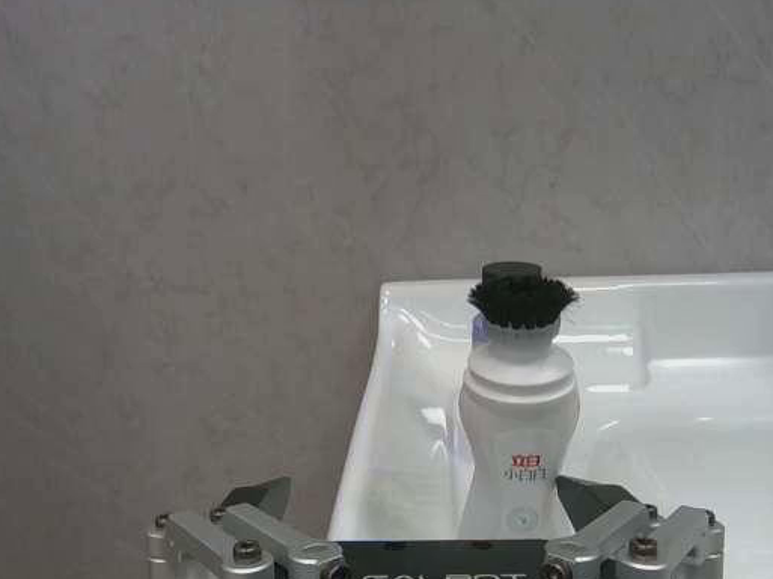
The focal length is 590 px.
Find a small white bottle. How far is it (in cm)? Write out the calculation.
Location: (517, 397)
Opposite edges: (464, 428), (574, 428)
Apparent size = 574 - 464 = 110 px
Physical size ≈ 4.2 cm
Distance from the camera = focal length · physical size / apparent size = 590 · 4.2 / 110 = 22.5 cm
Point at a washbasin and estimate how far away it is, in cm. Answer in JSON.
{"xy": [721, 401], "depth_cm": 44.0}
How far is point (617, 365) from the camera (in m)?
0.470
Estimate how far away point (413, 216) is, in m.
0.496
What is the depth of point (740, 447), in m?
0.417
